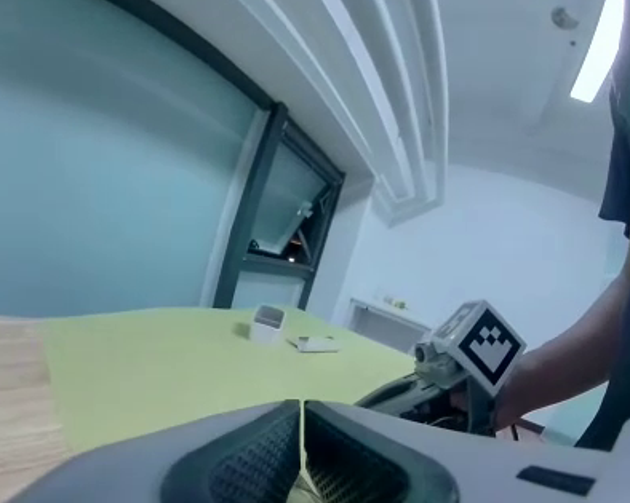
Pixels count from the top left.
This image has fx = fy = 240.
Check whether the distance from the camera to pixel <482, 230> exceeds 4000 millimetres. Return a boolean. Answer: False
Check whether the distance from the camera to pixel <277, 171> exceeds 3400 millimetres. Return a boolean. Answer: False
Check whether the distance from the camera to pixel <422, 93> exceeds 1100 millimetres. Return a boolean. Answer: True
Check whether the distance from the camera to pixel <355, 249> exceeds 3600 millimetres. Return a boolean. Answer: False
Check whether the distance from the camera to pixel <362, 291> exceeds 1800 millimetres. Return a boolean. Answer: True
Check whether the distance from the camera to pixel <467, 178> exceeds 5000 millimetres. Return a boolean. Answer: False
